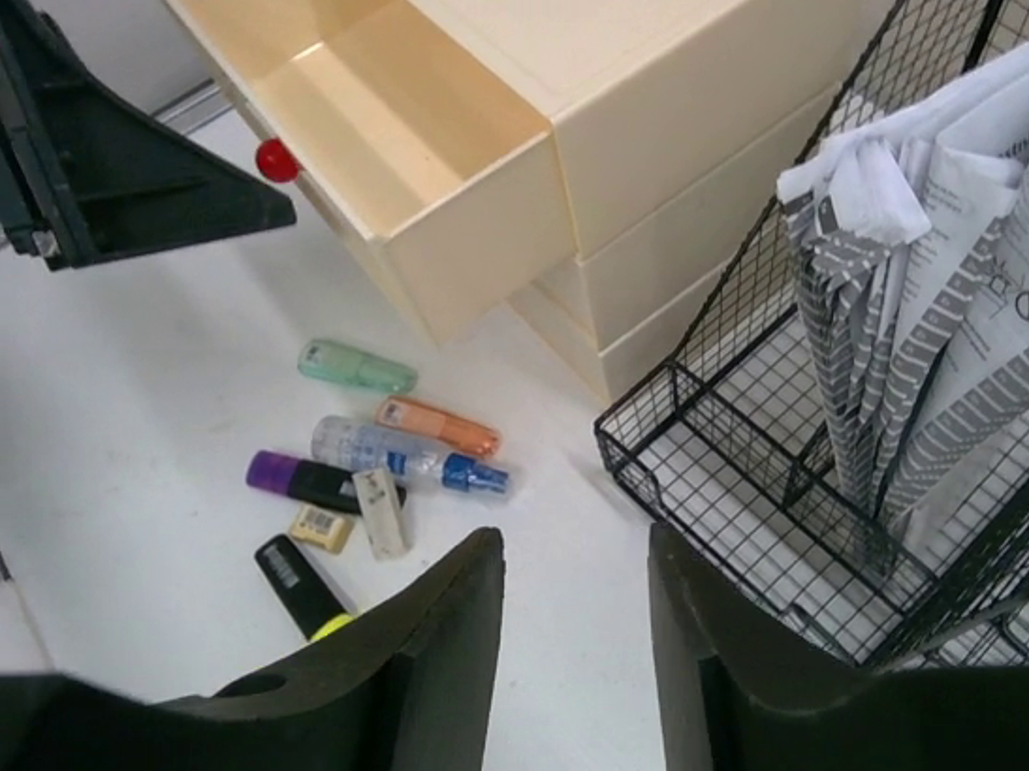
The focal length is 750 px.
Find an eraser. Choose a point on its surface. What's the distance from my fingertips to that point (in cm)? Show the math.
Where the fingertips would meet: at (575, 541), depth ≈ 14.9 cm
Eraser: at (324, 529), depth ≈ 45.7 cm
Ahead = object depth - fingertip depth = 45.7 - 14.9 = 30.8 cm
Right of the fingertips ≈ -16.6 cm
Down from the fingertips ≈ 3.3 cm
Total distance = sqrt(ahead^2 + right^2 + down^2) = sqrt(30.8^2 + (-16.6)^2 + 3.3^2) = 35.1 cm
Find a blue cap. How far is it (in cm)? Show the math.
Position in the image: (467, 476)
Opposite edges: (445, 468), (507, 484)
Size in pixels = sqrt((507 - 445)^2 + (484 - 468)^2) = 64 px
Physical size ≈ 3.9 cm
Distance = focal length * physical size / size in pixels = 750 * 3.9 / 64 = 45.7 cm
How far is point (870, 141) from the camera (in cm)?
25.2
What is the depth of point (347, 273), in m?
0.557
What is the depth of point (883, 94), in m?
0.378
